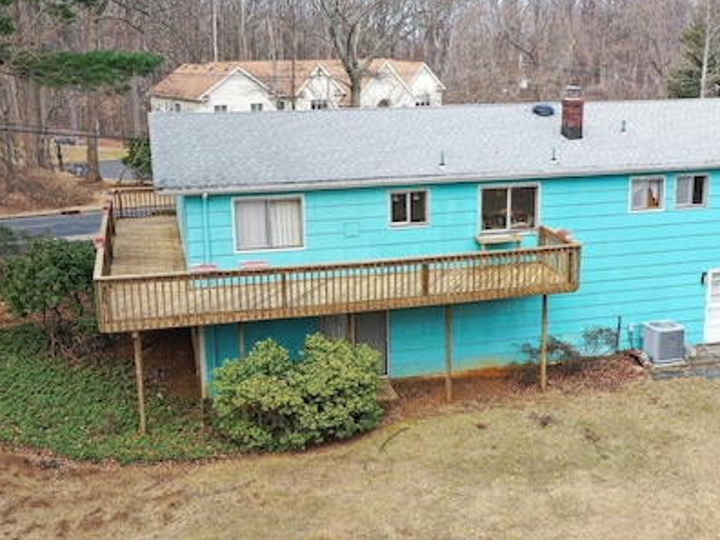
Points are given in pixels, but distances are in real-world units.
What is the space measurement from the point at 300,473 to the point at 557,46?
50800mm

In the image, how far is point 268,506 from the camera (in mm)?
11882

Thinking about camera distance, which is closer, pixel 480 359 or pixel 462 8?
pixel 480 359

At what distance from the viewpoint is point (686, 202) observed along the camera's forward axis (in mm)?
16843

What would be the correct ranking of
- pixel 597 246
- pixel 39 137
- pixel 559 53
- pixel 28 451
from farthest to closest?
pixel 559 53 → pixel 39 137 → pixel 597 246 → pixel 28 451

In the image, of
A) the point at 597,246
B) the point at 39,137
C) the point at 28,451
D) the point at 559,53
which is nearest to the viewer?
the point at 28,451

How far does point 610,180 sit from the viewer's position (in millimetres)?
16282

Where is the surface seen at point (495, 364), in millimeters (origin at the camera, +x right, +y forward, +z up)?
(2850, 16707, -1989)

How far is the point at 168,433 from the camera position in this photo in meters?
14.2

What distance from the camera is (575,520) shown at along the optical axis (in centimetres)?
1124

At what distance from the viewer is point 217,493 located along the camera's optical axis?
12286mm

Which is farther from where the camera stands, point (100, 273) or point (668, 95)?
point (668, 95)

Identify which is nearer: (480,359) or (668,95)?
(480,359)

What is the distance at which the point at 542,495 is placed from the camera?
11962 millimetres

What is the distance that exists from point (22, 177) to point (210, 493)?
29304mm

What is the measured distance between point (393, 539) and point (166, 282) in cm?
583

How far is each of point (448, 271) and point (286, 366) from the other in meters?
3.74

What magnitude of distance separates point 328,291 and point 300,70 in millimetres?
37886

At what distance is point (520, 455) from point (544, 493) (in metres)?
1.30

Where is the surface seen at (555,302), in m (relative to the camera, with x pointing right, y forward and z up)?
(4.13, 16.67, -0.69)

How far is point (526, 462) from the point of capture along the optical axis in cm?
1302

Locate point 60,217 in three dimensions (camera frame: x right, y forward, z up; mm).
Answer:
(-12063, 33903, 2137)

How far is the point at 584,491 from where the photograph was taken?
12011 millimetres
